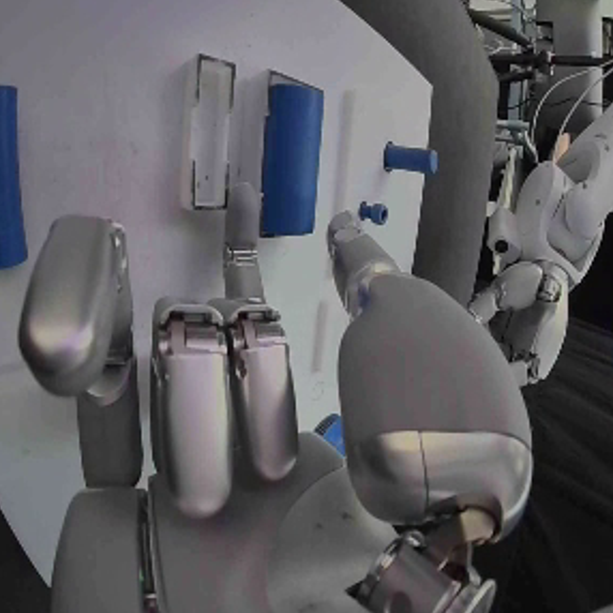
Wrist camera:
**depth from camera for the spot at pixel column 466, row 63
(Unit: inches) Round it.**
Its depth is about 14in.

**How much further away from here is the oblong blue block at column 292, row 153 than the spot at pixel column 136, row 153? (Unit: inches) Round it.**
1in farther.

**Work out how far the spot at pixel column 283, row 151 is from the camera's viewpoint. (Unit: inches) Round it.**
5in from the camera.

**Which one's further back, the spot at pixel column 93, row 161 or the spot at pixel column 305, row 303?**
It would be the spot at pixel column 305, row 303.

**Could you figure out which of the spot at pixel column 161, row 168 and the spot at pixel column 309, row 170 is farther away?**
The spot at pixel column 309, row 170 lies farther out.

